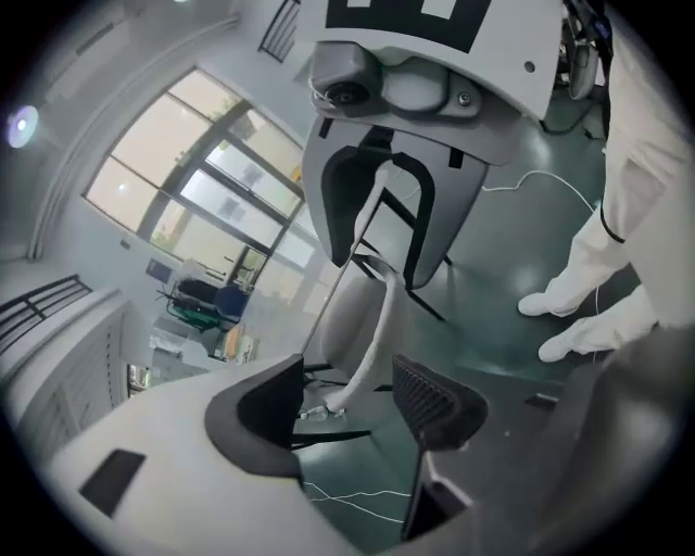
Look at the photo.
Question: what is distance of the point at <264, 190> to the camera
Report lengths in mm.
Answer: 3186 mm

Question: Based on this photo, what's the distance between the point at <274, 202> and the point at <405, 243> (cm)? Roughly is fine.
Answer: 333 cm

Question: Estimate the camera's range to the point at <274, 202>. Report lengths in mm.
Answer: 3388 mm

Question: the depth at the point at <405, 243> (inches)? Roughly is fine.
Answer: 53 in

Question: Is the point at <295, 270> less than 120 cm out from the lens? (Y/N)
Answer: Y

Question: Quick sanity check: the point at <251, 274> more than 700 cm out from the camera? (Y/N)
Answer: N

